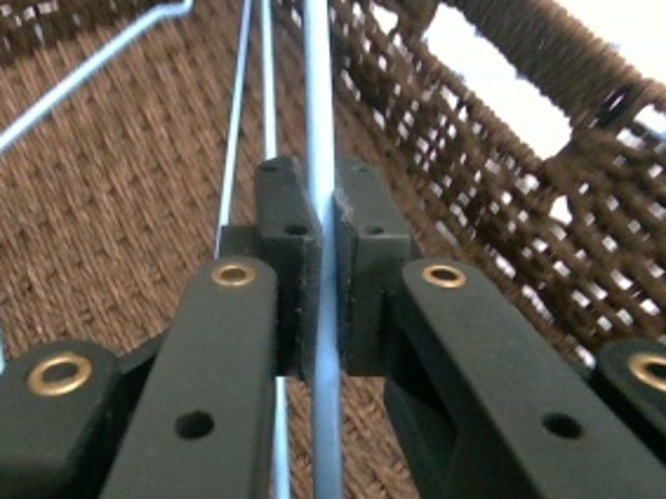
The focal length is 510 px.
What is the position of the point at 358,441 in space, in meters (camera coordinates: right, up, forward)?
(0.010, -0.078, 0.211)

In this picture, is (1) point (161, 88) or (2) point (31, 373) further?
(1) point (161, 88)

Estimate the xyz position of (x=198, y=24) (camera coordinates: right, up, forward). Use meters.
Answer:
(-0.077, 0.130, 0.286)

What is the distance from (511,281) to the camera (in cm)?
25.3

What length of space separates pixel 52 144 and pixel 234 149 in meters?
0.088

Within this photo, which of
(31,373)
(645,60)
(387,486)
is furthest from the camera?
(645,60)

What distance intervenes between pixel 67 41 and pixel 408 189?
0.199 m

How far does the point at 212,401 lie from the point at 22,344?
7.09 inches

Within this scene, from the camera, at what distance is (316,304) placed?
0.091 meters

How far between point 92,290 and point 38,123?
0.309 feet

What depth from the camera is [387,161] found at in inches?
10.82

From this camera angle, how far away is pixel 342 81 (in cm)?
28.3

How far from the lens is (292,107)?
10.90 inches

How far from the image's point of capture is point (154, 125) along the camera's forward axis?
25.1 cm

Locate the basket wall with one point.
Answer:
(533,140)

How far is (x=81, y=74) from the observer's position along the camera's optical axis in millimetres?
241

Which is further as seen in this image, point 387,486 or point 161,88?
point 161,88

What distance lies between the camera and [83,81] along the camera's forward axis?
0.823ft
